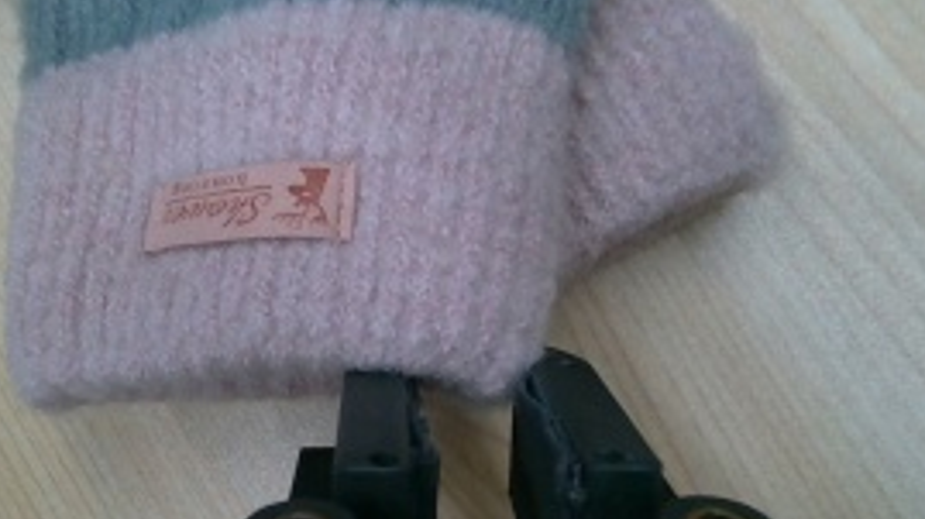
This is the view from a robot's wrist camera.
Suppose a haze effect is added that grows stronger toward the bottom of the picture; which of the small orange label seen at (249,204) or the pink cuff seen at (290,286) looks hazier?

The pink cuff

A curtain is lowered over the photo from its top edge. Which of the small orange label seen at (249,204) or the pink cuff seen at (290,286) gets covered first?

The small orange label

